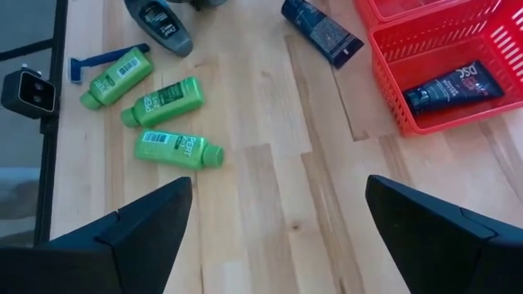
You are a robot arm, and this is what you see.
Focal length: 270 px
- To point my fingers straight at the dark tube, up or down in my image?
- Up.
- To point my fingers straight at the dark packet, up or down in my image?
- Up.
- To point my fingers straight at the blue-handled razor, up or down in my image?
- Up.
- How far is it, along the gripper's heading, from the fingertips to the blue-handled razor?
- 0.285 meters.
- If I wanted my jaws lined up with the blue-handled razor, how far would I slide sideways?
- 0.224 meters left.
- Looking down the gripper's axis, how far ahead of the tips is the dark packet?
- 0.167 meters.
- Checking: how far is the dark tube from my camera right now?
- 0.306 meters.
